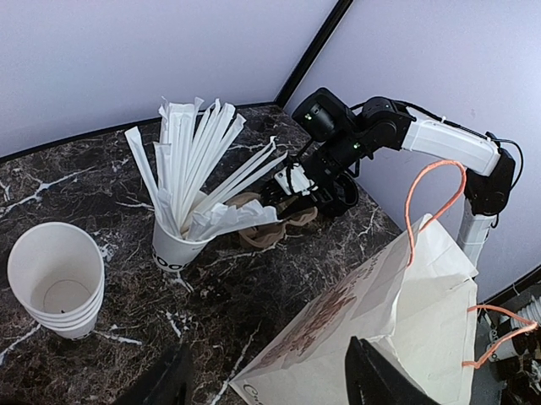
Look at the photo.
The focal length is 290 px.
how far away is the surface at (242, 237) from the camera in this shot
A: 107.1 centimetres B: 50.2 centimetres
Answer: B
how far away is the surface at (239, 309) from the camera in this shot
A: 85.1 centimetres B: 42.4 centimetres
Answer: B
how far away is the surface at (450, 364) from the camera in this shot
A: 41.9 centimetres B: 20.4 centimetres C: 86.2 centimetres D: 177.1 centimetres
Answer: B
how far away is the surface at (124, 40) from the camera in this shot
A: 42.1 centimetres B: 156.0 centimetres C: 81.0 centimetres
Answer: A
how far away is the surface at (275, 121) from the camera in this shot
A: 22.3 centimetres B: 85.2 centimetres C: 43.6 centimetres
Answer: B
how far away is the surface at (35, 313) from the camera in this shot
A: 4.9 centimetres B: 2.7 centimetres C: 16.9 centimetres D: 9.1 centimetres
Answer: C
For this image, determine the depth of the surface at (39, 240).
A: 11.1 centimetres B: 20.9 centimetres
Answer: B
